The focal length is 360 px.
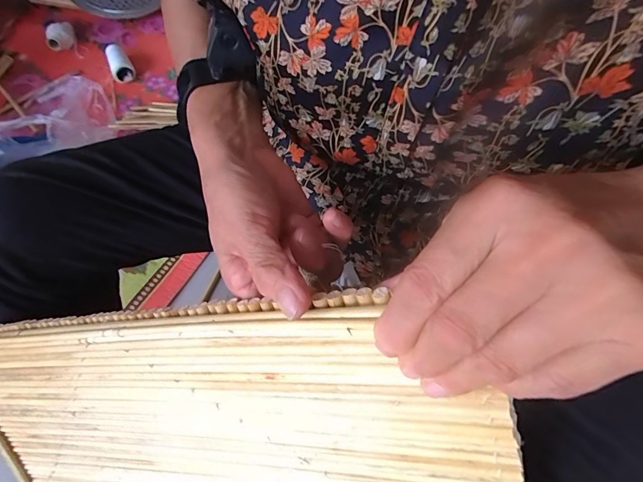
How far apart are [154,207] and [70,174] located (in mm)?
82

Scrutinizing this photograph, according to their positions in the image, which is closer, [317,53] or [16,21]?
[317,53]

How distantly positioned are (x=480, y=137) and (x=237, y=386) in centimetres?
22.0

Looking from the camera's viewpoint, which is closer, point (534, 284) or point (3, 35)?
point (534, 284)

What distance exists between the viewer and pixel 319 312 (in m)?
0.192

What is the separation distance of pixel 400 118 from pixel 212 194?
0.122 meters

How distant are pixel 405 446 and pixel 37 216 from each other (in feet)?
1.078

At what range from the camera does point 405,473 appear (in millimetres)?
243

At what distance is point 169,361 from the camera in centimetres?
25.1

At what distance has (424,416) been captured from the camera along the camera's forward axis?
212mm

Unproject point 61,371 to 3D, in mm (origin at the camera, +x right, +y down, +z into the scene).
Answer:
(-218, 108, 294)

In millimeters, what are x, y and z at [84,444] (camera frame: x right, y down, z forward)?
(-224, 191, 337)

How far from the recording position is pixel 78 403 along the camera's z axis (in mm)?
311

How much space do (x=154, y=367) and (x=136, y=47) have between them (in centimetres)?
100.5

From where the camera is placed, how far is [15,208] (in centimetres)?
28.3

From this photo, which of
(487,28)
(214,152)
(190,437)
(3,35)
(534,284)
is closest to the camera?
(534,284)

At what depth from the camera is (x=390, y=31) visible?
18.6 cm

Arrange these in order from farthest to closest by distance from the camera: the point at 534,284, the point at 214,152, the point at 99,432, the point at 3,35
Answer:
the point at 3,35, the point at 99,432, the point at 214,152, the point at 534,284

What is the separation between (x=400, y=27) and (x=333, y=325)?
156 mm

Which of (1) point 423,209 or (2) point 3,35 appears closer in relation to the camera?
(1) point 423,209

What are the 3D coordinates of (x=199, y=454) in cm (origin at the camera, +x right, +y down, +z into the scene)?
(-10.0, 17.1, 29.6)

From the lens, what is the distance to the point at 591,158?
209mm

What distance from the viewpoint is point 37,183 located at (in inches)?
11.30
